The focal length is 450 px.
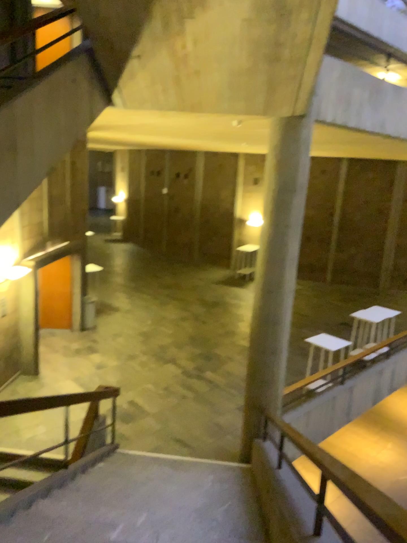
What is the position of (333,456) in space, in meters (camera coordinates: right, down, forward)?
(0.60, 0.88, 2.10)

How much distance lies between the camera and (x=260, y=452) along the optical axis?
441 cm

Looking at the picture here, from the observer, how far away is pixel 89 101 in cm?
475

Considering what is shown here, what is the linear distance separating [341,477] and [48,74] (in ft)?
12.4

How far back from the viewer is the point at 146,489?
426 cm

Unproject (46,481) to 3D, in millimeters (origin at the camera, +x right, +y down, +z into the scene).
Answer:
(-1332, 1843, 3881)

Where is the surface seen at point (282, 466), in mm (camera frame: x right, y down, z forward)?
(623, 1580, 3574)

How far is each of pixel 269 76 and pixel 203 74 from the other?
70cm

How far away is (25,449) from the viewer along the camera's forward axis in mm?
3789

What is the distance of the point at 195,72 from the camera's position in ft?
15.8

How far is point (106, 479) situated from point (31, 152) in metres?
3.07

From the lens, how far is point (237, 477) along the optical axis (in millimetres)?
4902

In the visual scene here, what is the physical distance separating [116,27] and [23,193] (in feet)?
6.07

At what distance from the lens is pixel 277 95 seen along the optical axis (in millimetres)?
4910

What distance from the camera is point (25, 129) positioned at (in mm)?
3568

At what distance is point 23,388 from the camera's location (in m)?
4.20
